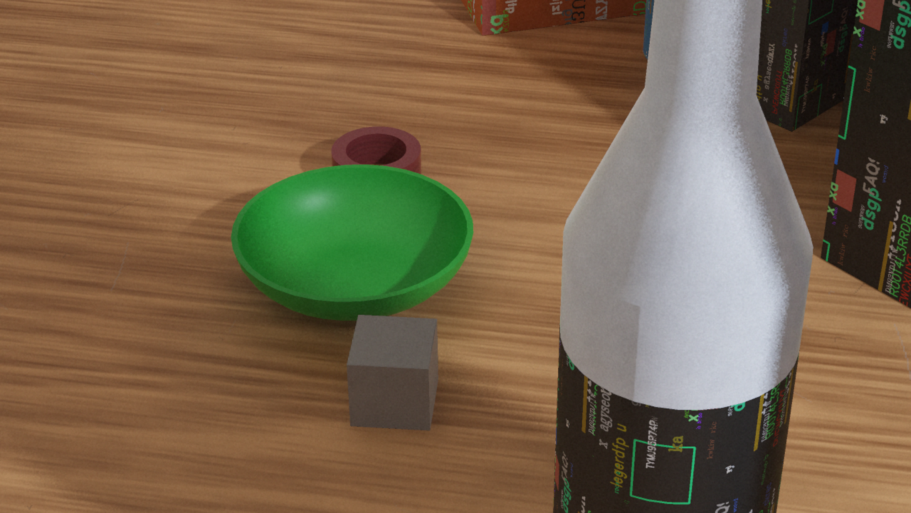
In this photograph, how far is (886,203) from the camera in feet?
2.53

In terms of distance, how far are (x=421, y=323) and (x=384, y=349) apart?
0.078 feet

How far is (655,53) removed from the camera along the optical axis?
1.522ft

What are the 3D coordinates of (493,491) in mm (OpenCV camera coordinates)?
(16, 97, 685)

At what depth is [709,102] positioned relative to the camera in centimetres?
46.1

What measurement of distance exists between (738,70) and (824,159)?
0.45 m

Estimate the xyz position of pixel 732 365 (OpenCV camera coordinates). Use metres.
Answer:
(0.082, 0.032, 0.490)

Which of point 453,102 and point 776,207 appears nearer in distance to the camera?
point 776,207

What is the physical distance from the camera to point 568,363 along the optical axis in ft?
1.71

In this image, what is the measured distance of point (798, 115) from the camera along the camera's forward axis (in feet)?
3.00

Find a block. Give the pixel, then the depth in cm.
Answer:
(393,372), 69.9 cm

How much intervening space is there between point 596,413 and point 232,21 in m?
0.58

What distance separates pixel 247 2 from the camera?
1.05m

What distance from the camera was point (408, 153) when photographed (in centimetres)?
86.6

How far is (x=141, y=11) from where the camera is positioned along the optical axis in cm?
104.2

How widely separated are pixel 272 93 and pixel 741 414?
0.51m

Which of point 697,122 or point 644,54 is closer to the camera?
point 697,122
